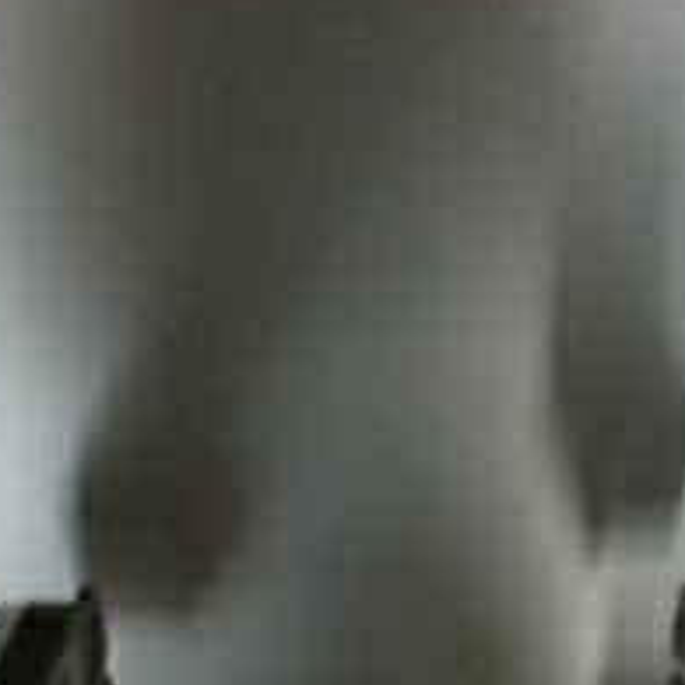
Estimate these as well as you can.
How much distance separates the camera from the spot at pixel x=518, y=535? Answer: 0.089 m
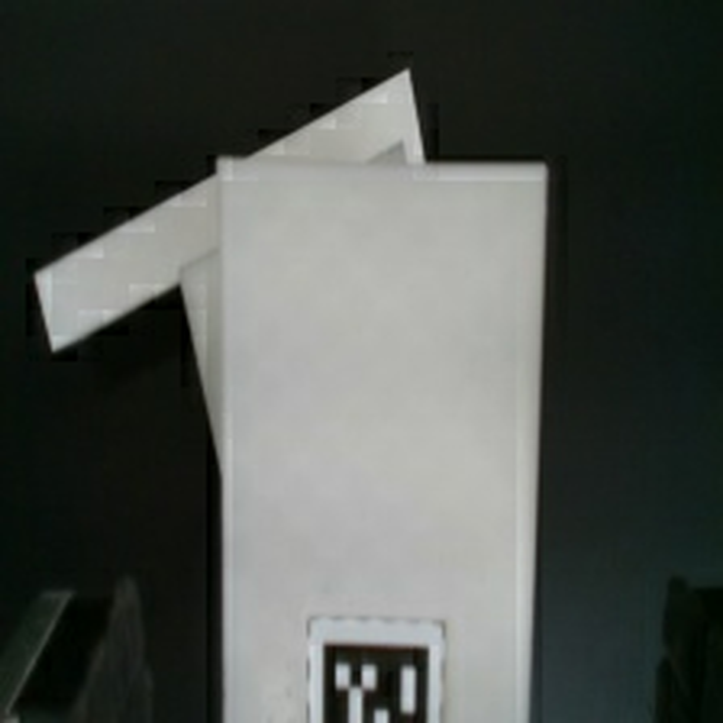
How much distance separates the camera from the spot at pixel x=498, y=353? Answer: 0.092 m
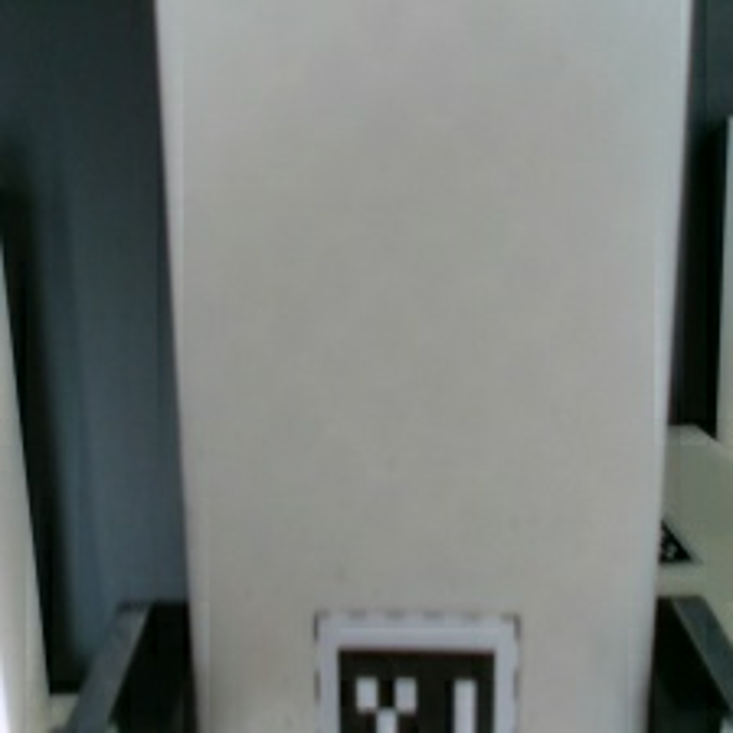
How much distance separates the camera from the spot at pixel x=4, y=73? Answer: 0.242 m
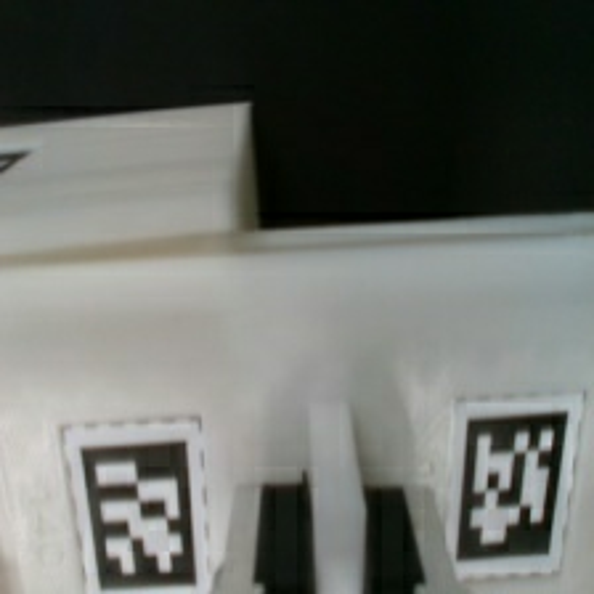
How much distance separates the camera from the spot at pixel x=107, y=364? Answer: 0.073 m
